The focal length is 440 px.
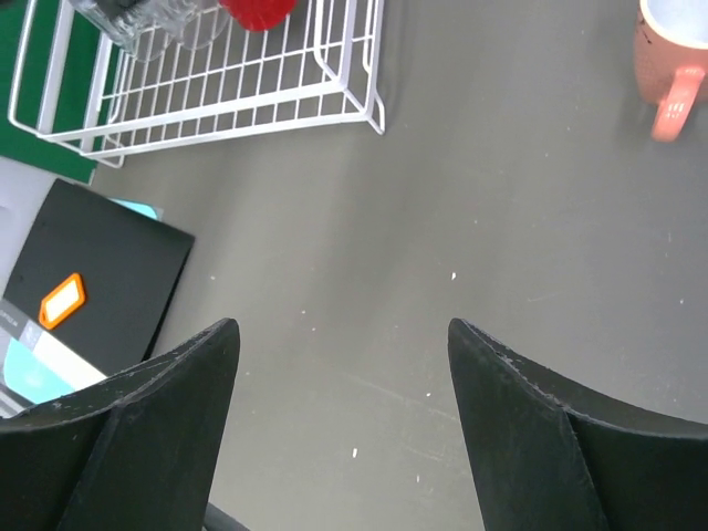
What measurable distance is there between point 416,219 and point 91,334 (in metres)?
0.448

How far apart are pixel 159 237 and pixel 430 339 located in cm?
36.3

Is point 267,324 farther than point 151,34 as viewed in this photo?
No

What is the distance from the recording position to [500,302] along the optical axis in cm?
36.4

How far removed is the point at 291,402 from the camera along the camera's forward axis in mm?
433

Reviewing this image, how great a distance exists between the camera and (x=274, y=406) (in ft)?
1.445

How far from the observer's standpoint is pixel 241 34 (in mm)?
526

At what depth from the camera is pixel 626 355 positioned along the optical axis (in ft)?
1.052

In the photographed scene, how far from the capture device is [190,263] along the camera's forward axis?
20.36 inches

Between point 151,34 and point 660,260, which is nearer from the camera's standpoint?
point 660,260

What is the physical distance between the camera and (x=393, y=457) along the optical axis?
1.256 feet

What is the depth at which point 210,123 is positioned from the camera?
53.6 centimetres

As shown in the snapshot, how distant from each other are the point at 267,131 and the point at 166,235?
0.597 ft

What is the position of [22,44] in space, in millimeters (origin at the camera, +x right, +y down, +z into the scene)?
(-379, -257, 491)

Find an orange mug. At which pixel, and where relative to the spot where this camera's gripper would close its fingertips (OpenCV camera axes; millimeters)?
(673, 44), offset (191, -152, 102)

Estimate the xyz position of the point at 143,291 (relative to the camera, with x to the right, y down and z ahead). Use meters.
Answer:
(-0.261, 0.027, 0.535)

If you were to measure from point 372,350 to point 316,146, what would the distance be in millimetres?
223

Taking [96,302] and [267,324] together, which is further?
[96,302]
